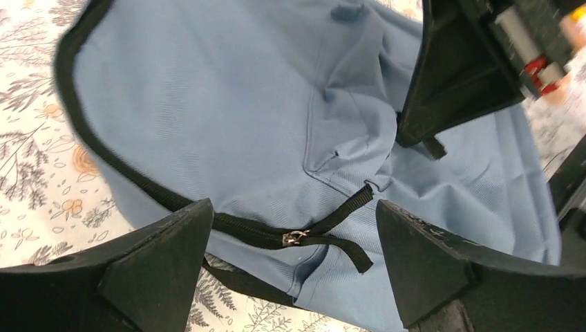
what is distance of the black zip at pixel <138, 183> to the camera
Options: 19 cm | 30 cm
19 cm

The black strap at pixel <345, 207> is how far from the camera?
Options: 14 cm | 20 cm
20 cm

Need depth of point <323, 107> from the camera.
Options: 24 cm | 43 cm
24 cm

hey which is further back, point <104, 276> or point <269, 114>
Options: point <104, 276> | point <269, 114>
point <269, 114>

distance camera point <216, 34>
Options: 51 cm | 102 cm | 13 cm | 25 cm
25 cm

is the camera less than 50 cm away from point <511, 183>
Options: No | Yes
Yes

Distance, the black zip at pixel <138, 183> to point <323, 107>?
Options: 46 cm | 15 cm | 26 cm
15 cm

